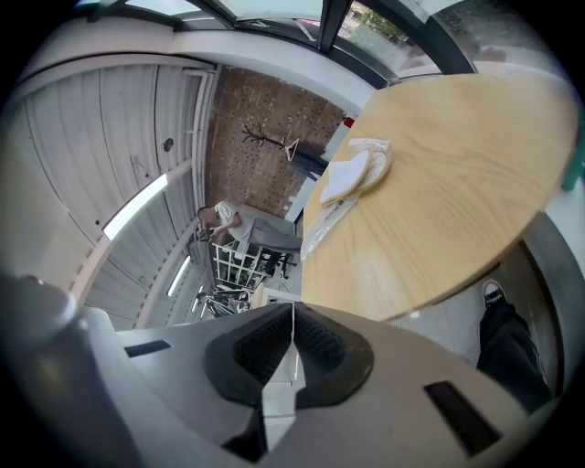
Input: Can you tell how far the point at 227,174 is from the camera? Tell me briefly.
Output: I'd say 2.81 m.
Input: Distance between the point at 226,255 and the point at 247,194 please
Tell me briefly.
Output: Just about 2.31 m.
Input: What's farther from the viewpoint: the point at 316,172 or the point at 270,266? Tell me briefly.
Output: The point at 270,266 is the more distant one.
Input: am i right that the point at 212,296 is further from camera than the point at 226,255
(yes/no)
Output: No
